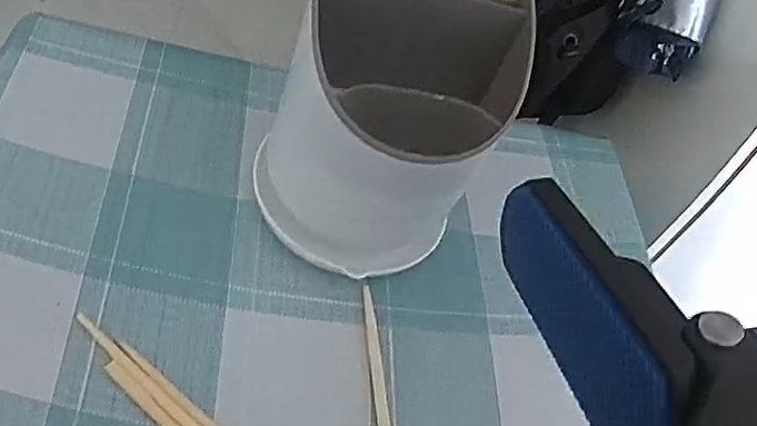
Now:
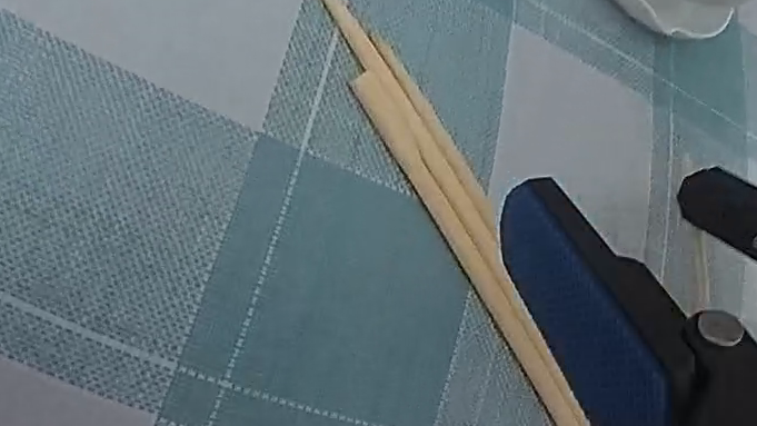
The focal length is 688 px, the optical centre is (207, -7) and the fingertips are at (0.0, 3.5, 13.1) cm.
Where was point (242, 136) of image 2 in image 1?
[40, 406]
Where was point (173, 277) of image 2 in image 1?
out of view
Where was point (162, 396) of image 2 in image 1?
out of view
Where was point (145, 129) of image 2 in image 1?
out of view
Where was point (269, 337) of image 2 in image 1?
out of view
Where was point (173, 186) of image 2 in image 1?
out of view
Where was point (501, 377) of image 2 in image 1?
out of view
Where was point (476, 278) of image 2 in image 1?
out of view
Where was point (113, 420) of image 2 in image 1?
out of view
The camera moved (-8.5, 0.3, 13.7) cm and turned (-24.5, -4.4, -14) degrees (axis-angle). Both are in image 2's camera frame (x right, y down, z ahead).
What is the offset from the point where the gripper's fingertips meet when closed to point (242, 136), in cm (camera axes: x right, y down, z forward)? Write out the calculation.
In image 1: (40, 406)
Lens distortion: too large to triangulate
Depth by eye ≈ 16.6 cm
Right of the camera = (x - centre x) · depth / focal length = (242 - 207) · 16.6 / 688 = 0.8 cm
Down from the camera = (y - centre y) · depth / focal length = (136 - (-7)) · 16.6 / 688 = 3.5 cm
From the fingertips = (right, down, depth) - fingertips = (0.8, 3.5, 16.6) - (0.0, 3.5, 13.1) = (0.8, 0.0, 3.5) cm
Between the fingers? no
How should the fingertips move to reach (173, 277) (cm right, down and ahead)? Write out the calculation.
In image 1: out of view, so can't triangulate
Depth by eye ≈ 14.6 cm
Right of the camera ≈ -0.8 cm
Down from the camera ≈ 6.4 cm
From the fingertips = (right, down, depth) - fingertips = (-0.8, 6.4, 14.6) - (0.0, 3.5, 13.1) = (-0.8, 2.9, 1.5) cm
Between the fingers? no
